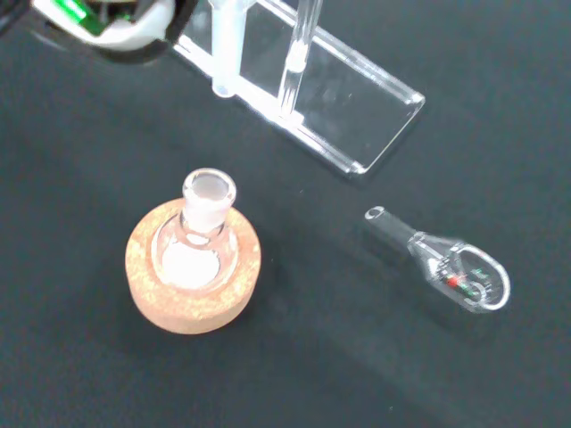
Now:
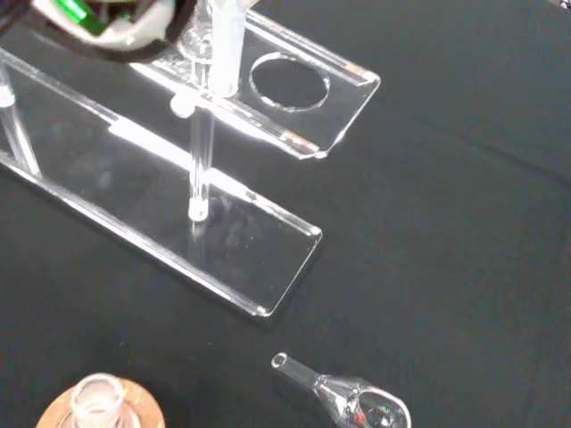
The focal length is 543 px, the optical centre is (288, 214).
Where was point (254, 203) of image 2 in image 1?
[353, 66]
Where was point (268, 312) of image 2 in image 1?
[363, 168]
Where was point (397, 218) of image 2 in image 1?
[505, 97]
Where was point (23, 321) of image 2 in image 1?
[117, 142]
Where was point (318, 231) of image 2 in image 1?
[420, 99]
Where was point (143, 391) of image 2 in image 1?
[240, 216]
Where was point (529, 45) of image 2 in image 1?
out of view
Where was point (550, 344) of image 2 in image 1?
out of view
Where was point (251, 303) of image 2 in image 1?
[346, 158]
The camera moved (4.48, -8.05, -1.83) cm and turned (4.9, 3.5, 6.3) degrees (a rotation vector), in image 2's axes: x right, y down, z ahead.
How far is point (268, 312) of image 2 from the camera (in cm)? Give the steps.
Match in image 1: (363, 168)
Lens distortion: small
Without the rotation = (363, 168) rotated by (-4.9, -3.5, -6.3) degrees = (326, 209)
Shift in y = 209 - 312 = -103 px
Pixels from centre = 209 - 214 = -5 px
Depth = (focal length × move down - pixels from centre × move ahead) / shift = (543 × (-8.05) - (-5) × (-1.83)) / (-103) = (-4371.15 - 9.15) / (-103) = -4380.3 / (-103) = 42.5 cm
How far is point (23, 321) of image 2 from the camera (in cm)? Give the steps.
Match in image 1: (117, 142)
Lens distortion: small
Without the rotation = (117, 142) rotated by (-4.9, -3.5, -6.3) degrees = (77, 209)
Shift in y = 209 - 321 = -112 px
Pixels from centre = 209 - 214 = -5 px
Depth = (focal length × move down - pixels from centre × move ahead) / shift = (543 × (-8.05) - (-5) × (-1.83)) / (-112) = (-4371.15 - 9.15) / (-112) = -4380.3 / (-112) = 39.1 cm
